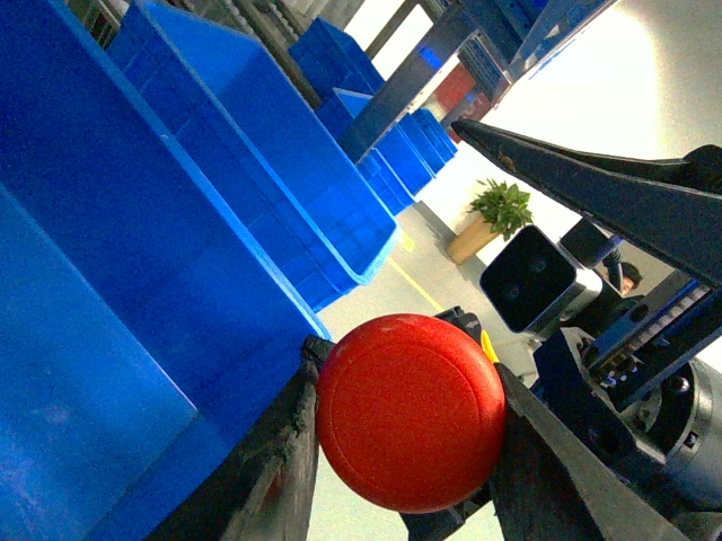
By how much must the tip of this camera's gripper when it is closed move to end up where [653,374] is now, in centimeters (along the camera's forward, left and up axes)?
(4.0, -8.4, -0.9)

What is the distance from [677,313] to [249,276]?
30.7 cm

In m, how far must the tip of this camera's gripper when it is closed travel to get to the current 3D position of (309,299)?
0.442

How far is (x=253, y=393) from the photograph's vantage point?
1.373 feet

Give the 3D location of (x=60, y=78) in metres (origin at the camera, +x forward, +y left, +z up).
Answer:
(0.366, 0.247, 0.164)

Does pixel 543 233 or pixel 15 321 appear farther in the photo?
pixel 15 321

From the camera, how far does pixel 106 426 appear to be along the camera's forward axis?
1.213ft

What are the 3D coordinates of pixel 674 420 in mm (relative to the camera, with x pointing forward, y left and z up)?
(156, -109, -50)

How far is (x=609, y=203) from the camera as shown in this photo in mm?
114

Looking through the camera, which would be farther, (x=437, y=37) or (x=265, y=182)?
(x=437, y=37)

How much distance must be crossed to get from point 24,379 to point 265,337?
0.187 m

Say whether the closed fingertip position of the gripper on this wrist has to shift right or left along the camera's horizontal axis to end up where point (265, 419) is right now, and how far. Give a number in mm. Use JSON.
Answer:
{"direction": "left", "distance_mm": 25}

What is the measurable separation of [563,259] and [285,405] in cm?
14.1

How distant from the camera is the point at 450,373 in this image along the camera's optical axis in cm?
8.3

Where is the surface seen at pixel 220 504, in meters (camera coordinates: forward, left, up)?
(0.062, 0.019, -0.031)

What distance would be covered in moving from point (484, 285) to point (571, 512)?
144 millimetres

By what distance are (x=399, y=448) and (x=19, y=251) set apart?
44.8cm

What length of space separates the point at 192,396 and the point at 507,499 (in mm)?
413

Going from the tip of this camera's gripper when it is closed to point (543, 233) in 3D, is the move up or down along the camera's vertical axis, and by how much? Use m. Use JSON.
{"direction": "up", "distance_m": 0.040}

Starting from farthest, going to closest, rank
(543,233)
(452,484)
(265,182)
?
(265,182), (543,233), (452,484)

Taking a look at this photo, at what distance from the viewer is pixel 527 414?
77 mm

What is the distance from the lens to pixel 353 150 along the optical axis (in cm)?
84.1

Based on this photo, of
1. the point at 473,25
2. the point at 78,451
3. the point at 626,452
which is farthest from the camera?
the point at 473,25

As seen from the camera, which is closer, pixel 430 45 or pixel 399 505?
pixel 399 505

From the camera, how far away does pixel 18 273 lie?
1.273 feet

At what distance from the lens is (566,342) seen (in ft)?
0.546

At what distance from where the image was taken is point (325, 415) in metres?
0.079
